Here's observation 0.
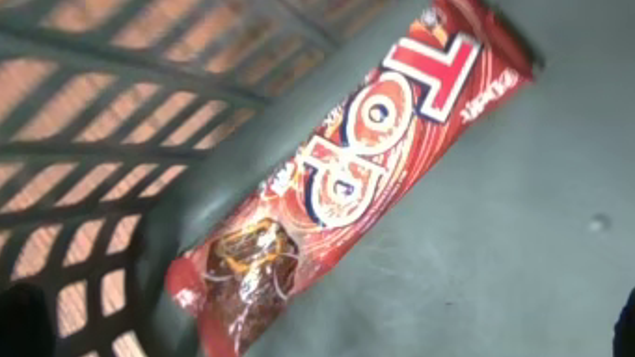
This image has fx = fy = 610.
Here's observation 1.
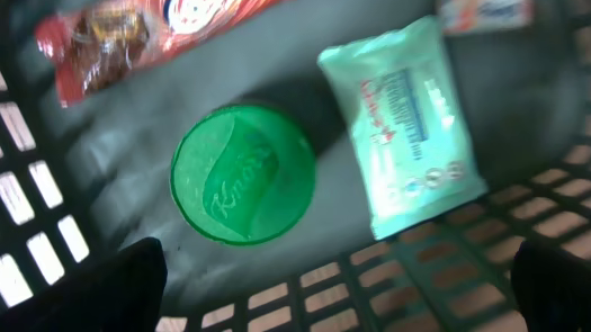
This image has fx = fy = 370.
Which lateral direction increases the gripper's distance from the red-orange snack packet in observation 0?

left

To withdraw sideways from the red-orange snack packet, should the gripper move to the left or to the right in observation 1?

right

